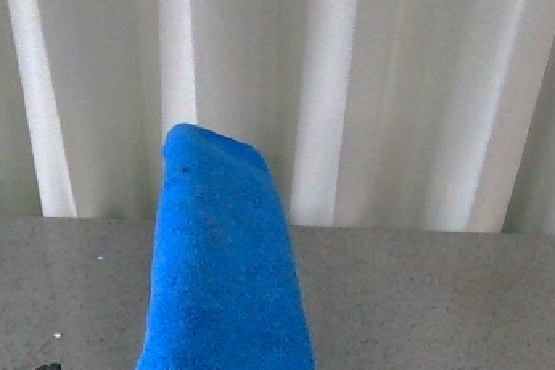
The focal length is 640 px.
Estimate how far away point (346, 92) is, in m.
0.637
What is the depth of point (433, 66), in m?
0.667
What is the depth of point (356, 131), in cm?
66.9
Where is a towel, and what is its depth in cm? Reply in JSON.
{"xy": [226, 327], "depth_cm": 34.9}
